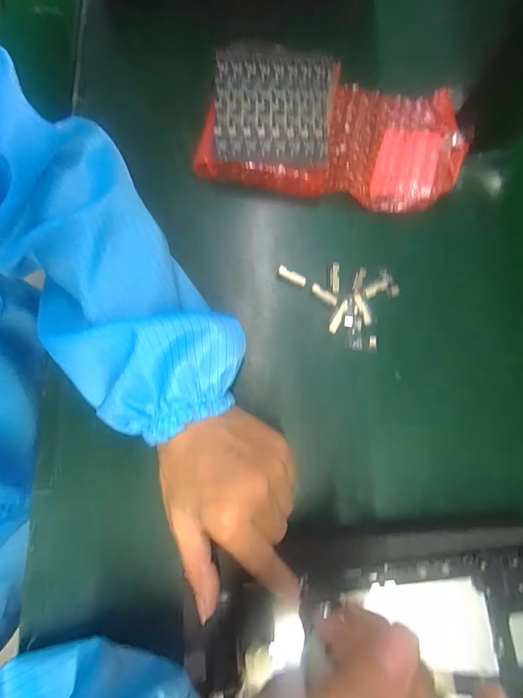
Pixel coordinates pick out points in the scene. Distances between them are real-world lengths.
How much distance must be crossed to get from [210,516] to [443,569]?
0.160 metres

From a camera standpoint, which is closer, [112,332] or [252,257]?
[112,332]

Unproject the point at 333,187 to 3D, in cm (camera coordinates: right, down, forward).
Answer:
(6.1, -13.7, 29.9)

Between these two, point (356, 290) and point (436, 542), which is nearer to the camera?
point (436, 542)

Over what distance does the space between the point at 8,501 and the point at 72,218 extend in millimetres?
204

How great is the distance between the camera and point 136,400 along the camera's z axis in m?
0.215

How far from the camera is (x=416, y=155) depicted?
0.307m

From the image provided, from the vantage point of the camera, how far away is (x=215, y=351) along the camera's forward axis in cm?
22.9

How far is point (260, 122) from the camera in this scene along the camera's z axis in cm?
29.4

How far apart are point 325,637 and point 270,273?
0.784 feet

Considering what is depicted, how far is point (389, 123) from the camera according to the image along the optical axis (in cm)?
32.4

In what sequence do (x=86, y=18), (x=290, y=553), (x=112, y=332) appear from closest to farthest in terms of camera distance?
(x=112, y=332) → (x=290, y=553) → (x=86, y=18)

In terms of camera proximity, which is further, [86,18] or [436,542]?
[86,18]

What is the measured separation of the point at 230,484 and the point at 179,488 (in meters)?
0.034

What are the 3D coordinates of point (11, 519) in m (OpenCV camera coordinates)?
(-0.184, 0.125, 0.259)

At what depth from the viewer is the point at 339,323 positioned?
0.288 meters

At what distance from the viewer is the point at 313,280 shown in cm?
29.6

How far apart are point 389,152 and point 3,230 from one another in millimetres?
311

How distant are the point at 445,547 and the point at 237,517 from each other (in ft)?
0.484

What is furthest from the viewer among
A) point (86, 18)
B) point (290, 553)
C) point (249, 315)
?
point (86, 18)

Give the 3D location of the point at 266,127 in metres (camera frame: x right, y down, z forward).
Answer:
(0.004, -0.184, 0.293)

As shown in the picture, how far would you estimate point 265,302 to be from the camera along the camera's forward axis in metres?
0.292

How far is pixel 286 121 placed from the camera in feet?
0.974
